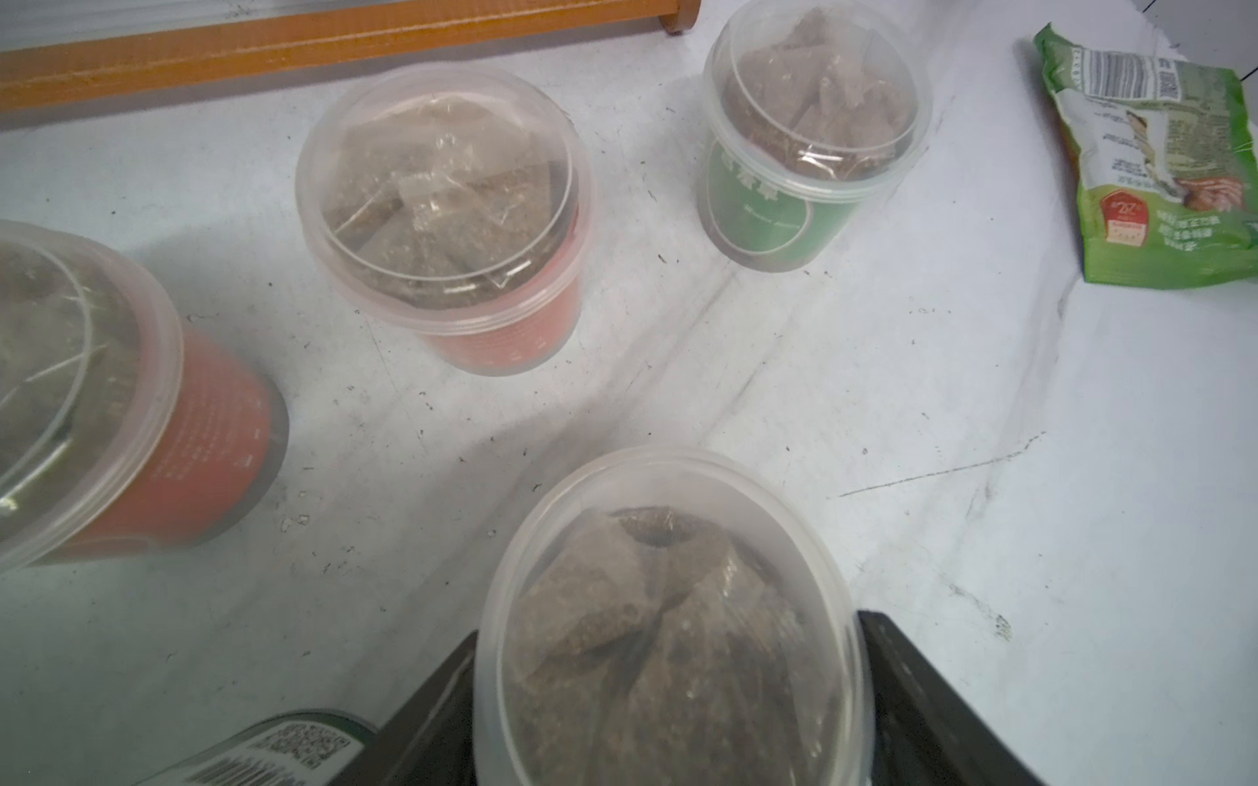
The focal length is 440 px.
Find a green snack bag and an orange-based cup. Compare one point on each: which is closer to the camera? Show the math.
Green snack bag: pixel (1155, 118), depth: about 22.0 cm
Orange-based cup: pixel (443, 165), depth: about 11.4 cm
Depths: 11.4 < 22.0
Answer: orange-based cup
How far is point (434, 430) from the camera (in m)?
0.15
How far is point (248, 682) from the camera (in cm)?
12.7
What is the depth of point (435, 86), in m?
0.12
